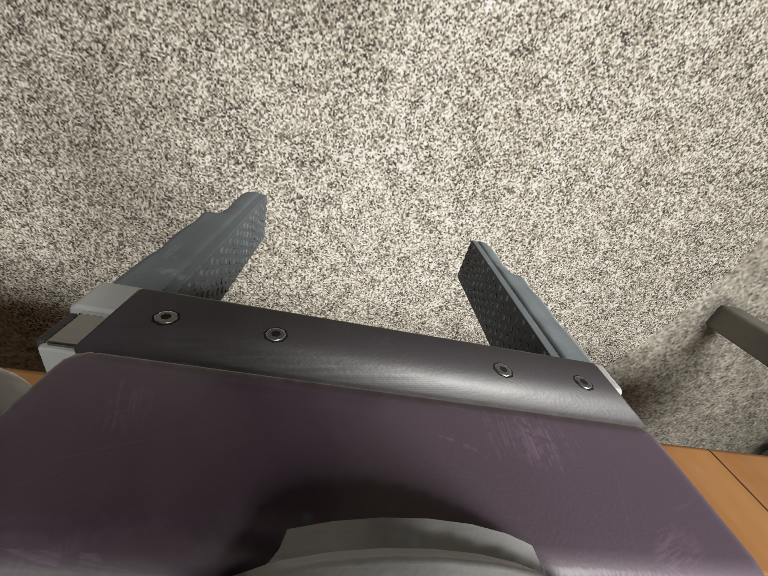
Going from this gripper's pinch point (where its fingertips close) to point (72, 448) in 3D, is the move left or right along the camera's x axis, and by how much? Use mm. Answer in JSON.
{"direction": "left", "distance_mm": 30}

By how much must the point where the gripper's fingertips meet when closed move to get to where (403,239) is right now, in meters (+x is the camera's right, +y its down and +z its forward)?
(0.060, -0.103, 0.709)

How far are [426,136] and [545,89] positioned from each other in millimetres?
273

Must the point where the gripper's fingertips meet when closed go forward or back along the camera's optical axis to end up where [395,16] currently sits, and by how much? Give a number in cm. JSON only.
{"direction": "forward", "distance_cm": 47.1}

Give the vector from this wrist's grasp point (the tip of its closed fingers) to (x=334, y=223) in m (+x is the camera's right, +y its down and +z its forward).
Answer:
(-0.120, -0.140, 0.678)

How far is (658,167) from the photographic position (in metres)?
0.83

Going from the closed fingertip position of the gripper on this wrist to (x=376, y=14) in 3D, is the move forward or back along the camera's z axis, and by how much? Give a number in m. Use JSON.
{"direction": "forward", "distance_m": 0.469}

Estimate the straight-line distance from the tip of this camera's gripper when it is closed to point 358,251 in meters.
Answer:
0.73

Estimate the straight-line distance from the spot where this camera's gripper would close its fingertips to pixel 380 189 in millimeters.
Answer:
675

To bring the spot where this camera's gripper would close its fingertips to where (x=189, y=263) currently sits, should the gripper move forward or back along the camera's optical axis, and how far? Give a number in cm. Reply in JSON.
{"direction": "back", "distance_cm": 8.2}

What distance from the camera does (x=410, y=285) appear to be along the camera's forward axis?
0.97 metres

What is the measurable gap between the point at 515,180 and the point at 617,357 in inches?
30.27

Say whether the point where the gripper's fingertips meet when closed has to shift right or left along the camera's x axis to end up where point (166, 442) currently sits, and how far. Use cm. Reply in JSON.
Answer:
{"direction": "left", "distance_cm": 2.1}

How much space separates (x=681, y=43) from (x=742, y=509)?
2.816 feet

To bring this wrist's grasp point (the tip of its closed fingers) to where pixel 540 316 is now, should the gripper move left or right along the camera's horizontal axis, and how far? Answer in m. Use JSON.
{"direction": "right", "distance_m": 0.067}

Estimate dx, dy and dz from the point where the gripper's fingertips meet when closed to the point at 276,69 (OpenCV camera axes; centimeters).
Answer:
(-21.4, -42.5, 50.6)

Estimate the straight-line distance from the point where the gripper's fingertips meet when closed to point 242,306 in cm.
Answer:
11.7

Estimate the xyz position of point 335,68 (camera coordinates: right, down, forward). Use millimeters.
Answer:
(-101, -457, 693)

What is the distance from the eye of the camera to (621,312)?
1052mm

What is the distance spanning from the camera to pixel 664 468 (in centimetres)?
6.1
